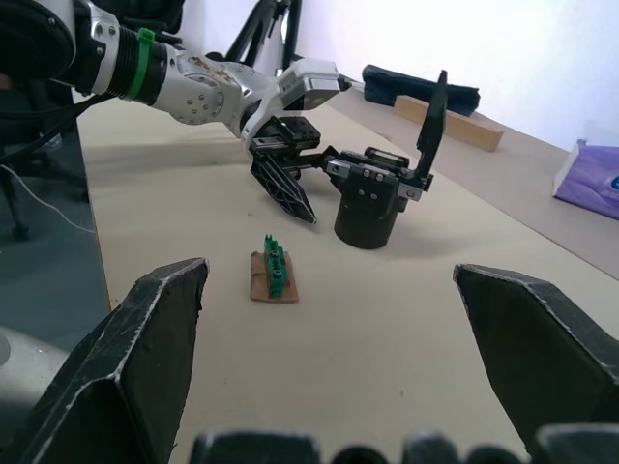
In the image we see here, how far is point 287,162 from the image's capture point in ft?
1.12

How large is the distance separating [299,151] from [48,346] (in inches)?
12.49

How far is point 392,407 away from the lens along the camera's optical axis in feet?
0.61

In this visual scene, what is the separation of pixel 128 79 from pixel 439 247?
0.976ft

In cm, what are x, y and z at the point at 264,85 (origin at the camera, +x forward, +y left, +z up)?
(36.6, 4.7, 14.2)

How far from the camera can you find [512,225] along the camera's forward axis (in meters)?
0.39

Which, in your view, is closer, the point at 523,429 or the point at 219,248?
the point at 523,429

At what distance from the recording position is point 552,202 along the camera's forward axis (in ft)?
1.54

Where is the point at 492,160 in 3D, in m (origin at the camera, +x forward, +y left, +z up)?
(0.576, -0.273, 0.109)

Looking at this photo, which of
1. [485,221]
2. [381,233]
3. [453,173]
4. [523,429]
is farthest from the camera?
[453,173]

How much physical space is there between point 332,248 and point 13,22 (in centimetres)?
26.6

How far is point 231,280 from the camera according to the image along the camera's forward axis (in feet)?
0.80

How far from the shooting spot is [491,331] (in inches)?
3.42

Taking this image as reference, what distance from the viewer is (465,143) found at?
2.072 feet

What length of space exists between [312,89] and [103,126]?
0.26 metres

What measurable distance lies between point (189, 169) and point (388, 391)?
0.900 ft

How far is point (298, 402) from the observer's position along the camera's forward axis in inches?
7.04

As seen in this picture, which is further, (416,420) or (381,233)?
(381,233)

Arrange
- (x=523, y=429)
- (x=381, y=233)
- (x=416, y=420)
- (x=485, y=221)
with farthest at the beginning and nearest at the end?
(x=485, y=221) → (x=381, y=233) → (x=416, y=420) → (x=523, y=429)

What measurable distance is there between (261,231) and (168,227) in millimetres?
68

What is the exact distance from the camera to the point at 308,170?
1.345 ft

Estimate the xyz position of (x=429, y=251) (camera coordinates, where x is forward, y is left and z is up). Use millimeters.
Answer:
(316, -97, -16)
